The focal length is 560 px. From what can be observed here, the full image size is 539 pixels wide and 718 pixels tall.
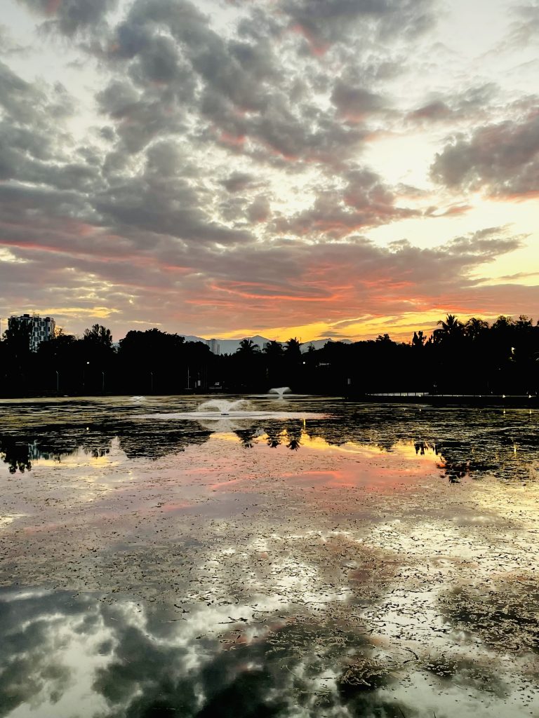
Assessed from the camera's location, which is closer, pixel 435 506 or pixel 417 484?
pixel 435 506

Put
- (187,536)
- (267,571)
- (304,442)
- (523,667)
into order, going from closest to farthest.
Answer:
(523,667)
(267,571)
(187,536)
(304,442)

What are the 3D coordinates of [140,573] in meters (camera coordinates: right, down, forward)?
(-1.55, 2.58, 6.75)

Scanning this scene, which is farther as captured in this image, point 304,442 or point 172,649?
point 304,442

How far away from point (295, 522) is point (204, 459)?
719cm

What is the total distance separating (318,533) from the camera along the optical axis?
8.33m

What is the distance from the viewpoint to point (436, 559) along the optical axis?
7191mm

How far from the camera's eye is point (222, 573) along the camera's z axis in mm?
6699

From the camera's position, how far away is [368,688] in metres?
4.29

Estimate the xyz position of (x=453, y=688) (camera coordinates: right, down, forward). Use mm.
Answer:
(1414, 2529, 4305)

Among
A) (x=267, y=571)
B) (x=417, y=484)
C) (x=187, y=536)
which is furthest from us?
(x=417, y=484)

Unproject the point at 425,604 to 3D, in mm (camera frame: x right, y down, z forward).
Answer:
(1604, 2528, 5762)

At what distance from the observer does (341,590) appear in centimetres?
617

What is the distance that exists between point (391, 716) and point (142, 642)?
226 centimetres

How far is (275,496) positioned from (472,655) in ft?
20.9

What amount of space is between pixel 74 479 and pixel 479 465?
33.1ft

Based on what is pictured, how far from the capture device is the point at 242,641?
499cm

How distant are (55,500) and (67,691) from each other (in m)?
6.85

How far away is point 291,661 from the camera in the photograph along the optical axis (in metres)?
4.68

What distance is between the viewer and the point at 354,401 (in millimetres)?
56031

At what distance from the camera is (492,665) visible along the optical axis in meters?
4.62

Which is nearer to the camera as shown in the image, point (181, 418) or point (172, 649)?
point (172, 649)

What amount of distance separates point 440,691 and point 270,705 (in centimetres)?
130
